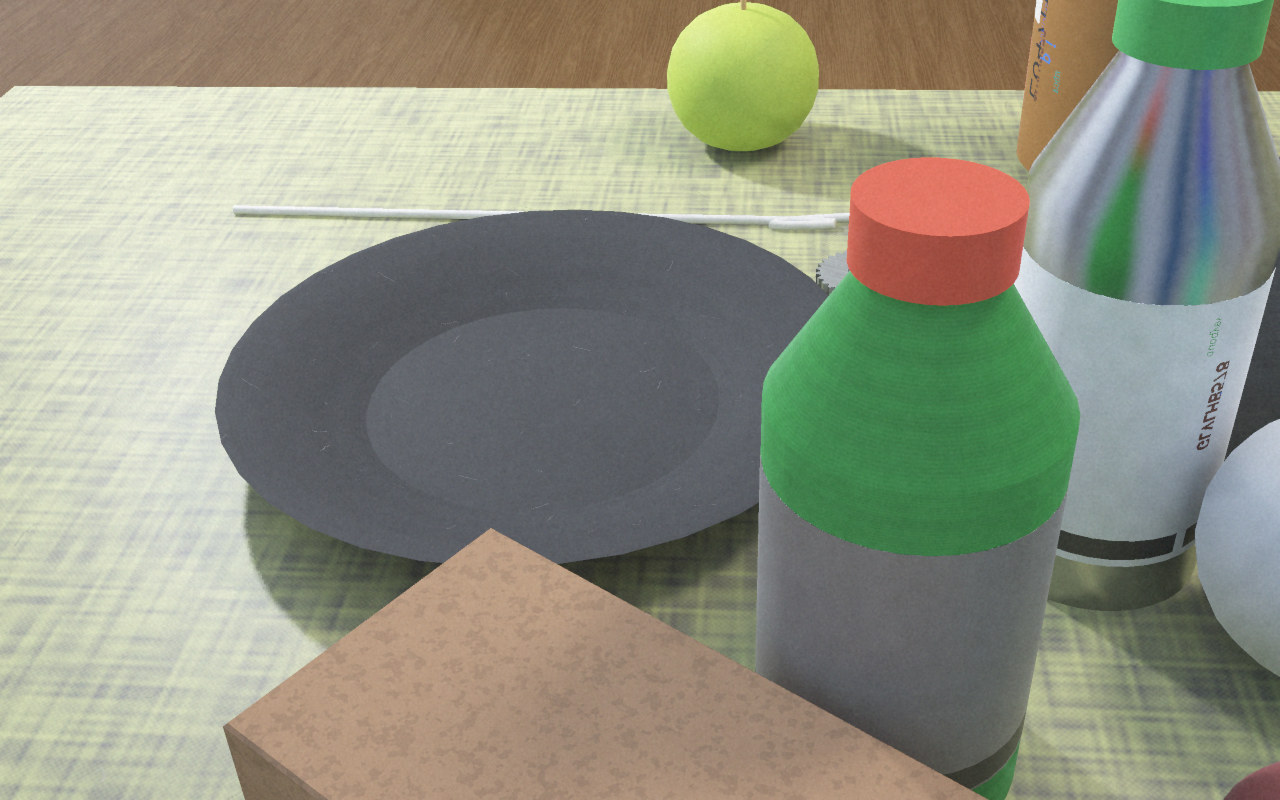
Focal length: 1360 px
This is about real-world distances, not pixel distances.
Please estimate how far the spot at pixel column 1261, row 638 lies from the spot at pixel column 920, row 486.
Looks like 11.8 centimetres.
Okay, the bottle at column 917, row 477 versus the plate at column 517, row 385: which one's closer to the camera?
I'd say the bottle.
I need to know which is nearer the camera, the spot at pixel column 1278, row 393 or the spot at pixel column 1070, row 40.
Should be the spot at pixel column 1278, row 393.
